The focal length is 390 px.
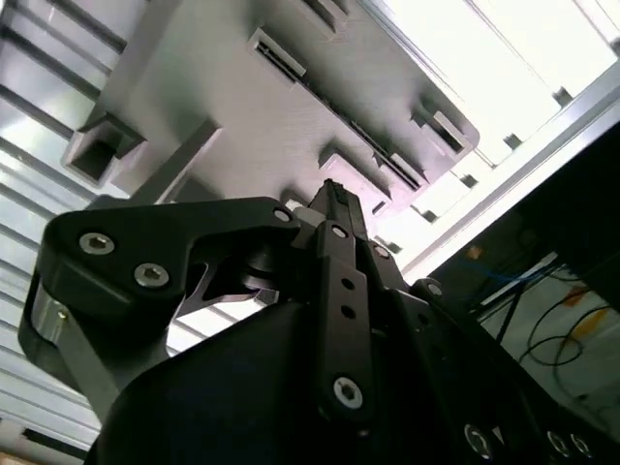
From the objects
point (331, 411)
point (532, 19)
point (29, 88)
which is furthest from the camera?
point (29, 88)

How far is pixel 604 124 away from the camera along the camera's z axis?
0.259 m

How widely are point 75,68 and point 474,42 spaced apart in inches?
10.24

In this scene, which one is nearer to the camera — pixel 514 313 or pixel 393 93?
pixel 393 93

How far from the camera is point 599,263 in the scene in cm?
87.8

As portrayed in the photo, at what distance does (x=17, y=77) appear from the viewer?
258mm

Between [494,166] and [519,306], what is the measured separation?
3.866ft

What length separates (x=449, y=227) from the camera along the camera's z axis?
1.012ft

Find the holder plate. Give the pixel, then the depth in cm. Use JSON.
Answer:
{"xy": [243, 108], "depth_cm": 25.7}

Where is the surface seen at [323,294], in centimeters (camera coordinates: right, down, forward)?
(0.3, 1.5, 8.8)

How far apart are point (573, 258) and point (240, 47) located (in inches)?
40.17

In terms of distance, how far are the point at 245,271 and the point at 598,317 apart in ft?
5.166

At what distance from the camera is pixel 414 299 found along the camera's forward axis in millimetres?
104

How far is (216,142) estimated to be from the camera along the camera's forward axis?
27.1cm

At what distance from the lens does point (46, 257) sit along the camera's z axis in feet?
0.238

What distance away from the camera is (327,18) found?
20.9 cm

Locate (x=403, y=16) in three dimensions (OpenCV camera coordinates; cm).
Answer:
(5.7, -12.8, 23.0)

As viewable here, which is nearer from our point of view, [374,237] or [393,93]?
[393,93]
